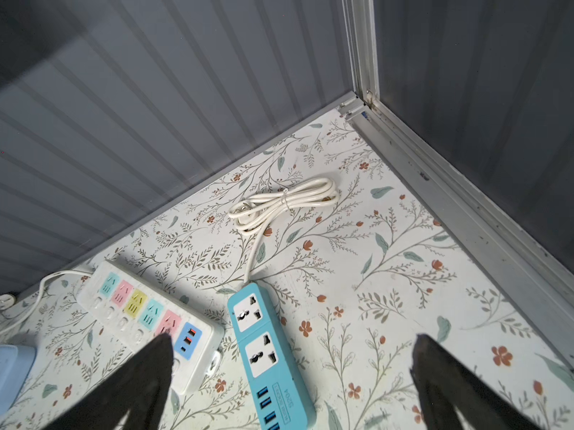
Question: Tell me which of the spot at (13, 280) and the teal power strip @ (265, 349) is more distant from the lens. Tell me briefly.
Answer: The spot at (13, 280) is further away.

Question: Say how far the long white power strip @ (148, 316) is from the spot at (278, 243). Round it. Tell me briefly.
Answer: ~0.22 m

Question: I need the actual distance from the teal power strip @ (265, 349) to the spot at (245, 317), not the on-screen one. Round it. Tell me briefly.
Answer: Best guess: 0.05 m.

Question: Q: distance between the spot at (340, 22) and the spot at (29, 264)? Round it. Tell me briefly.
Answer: Close to 0.80 m.

